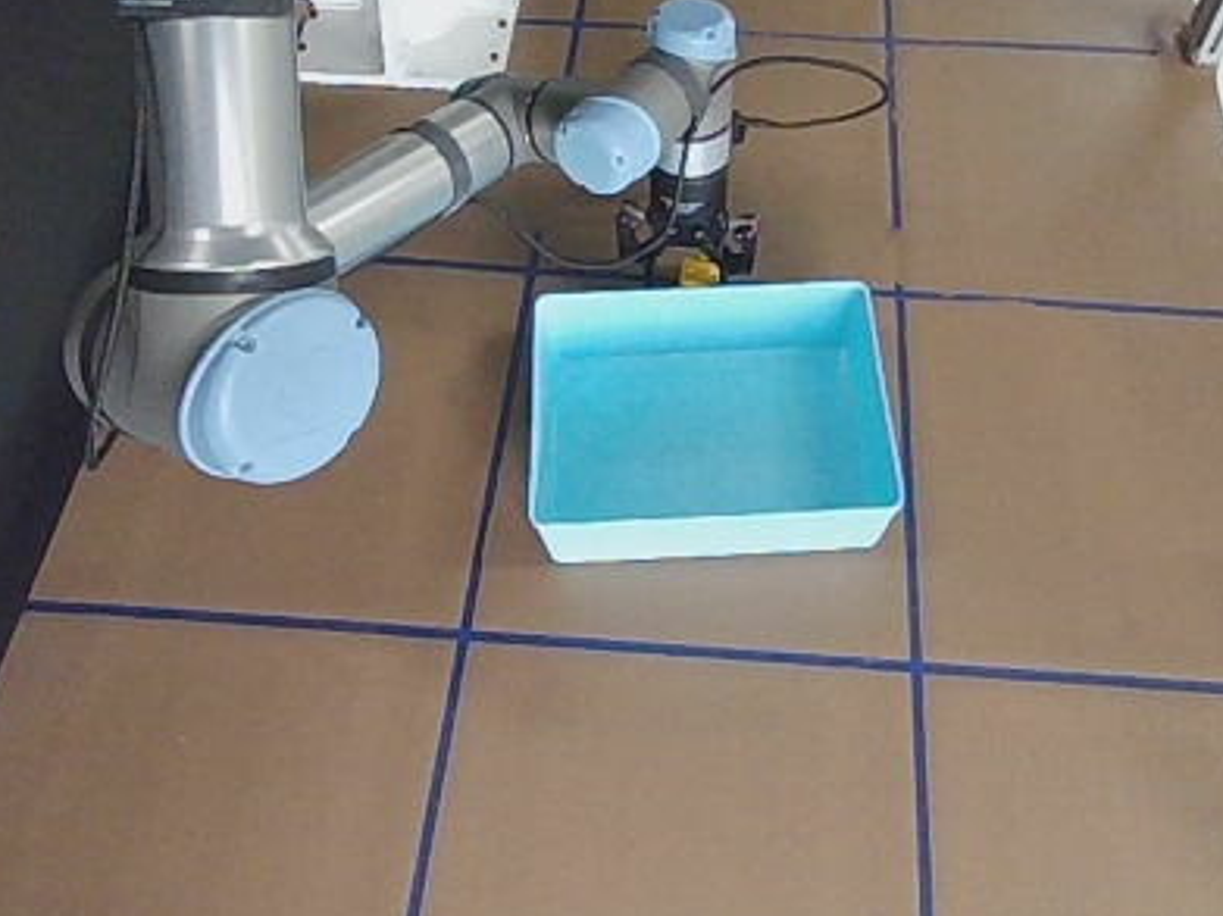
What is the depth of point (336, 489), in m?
1.104
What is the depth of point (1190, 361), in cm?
118.9
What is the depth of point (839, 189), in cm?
132.7
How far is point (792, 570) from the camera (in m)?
1.058
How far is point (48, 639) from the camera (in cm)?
102.2
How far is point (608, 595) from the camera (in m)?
1.047
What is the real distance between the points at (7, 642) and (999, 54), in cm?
124.7
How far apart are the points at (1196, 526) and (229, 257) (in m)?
0.888
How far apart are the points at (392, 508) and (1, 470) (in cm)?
40.8
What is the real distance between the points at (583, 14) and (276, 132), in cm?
90.4
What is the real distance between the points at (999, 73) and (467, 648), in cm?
93.0
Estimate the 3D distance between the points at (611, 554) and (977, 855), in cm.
39.0
